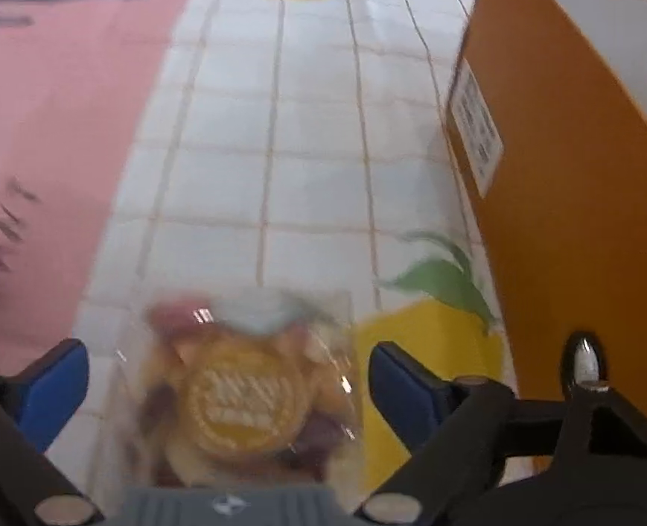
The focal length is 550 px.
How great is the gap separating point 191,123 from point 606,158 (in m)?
0.204

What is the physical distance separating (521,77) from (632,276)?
3.97 inches

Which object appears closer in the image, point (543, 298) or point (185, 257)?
point (543, 298)

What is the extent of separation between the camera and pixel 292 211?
0.249 meters

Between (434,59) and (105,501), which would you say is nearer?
(105,501)

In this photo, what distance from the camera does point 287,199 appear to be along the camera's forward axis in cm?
25.4

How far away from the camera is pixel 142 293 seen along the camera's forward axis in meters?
0.215

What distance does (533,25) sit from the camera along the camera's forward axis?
192 mm

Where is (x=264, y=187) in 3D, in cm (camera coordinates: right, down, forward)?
(-2.7, -3.5, 25.7)

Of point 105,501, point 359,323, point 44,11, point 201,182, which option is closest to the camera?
point 105,501

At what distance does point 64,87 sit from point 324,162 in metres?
0.160

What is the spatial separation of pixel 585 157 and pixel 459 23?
26.0 centimetres

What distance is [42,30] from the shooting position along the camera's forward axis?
0.325 m

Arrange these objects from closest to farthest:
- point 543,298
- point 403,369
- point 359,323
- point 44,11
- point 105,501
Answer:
point 403,369, point 105,501, point 543,298, point 359,323, point 44,11

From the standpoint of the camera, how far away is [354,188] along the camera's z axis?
0.861 ft

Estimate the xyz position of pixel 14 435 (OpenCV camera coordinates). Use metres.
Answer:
(-0.043, 0.026, 0.068)

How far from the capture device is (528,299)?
0.211 metres

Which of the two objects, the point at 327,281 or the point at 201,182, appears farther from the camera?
the point at 201,182

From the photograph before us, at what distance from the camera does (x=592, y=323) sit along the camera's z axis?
16.5 centimetres

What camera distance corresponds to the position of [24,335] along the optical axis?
0.194 m

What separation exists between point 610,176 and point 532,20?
7.7 centimetres

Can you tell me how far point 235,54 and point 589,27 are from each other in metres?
0.209

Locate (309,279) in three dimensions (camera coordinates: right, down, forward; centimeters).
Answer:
(-0.6, 0.7, 22.9)
